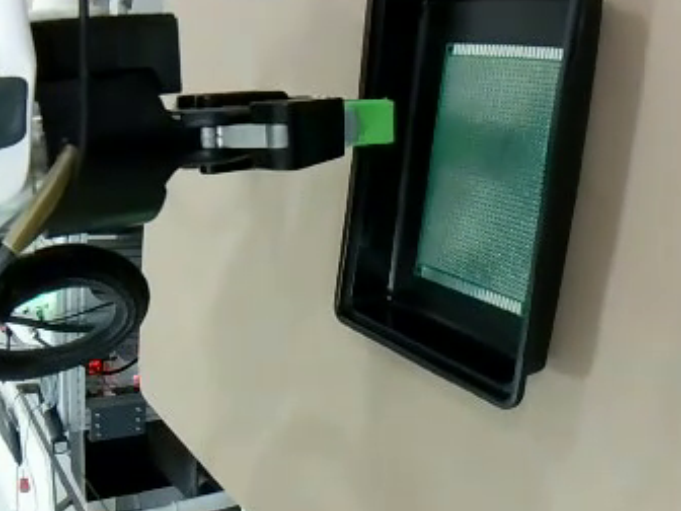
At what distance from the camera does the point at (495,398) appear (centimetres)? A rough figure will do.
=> about 30 centimetres
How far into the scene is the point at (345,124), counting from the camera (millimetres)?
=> about 305 millimetres
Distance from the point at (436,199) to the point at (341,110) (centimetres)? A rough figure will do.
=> about 9 centimetres
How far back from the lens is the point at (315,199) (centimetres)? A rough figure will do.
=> about 46 centimetres
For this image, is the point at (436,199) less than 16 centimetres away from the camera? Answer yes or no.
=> no
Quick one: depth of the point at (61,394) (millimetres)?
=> about 1658 millimetres
